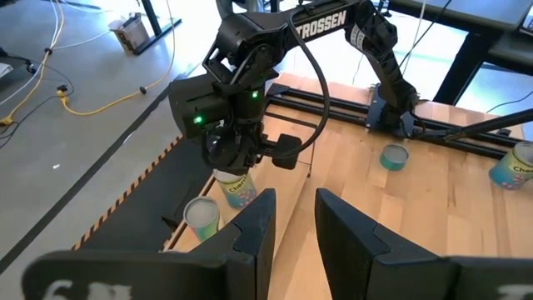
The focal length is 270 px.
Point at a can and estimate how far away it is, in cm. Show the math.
Location: (237, 187)
Edges: (223, 191), (250, 177)
Span in the image = √((250 - 223)² + (191 - 177)²) = 30 px
Real span ≈ 6.3 cm
Depth = focal length · real span / span in the image = 270 · 6.3 / 30 = 56.7 cm
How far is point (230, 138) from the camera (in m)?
0.387
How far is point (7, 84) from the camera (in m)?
2.528
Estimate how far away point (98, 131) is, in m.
2.083
